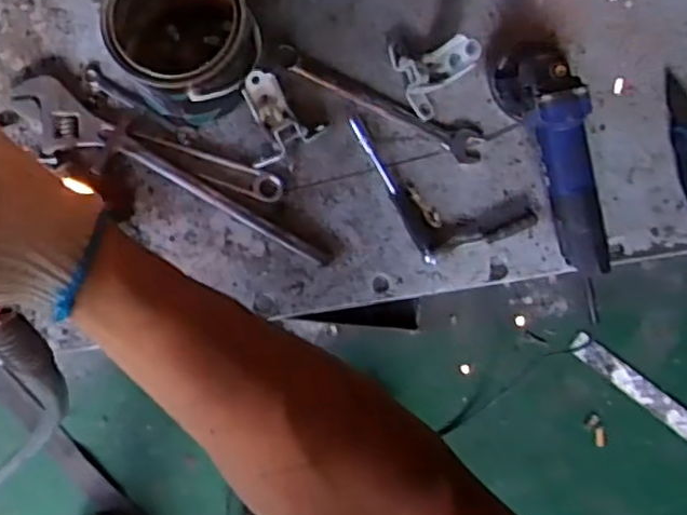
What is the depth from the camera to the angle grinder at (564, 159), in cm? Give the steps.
Edges: (512, 48), (609, 270)
Physical size parallel to the image plane ≈ 29.1 cm
Size in the image = √((609 − 512)² + (270 − 48)²) = 242 px
Focal length ≈ 700 px
Depth = focal length × physical size ÷ size in the image = 700 × 29.1 ÷ 242 = 84.2 cm
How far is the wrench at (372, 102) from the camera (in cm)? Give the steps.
Edges: (279, 46), (481, 154)
Physical size parallel to the image plane ≈ 29.4 cm
Size in the image = √((481 − 279)² + (154 − 46)²) = 229 px
Depth = focal length × physical size ÷ size in the image = 700 × 29.4 ÷ 229 = 89.9 cm
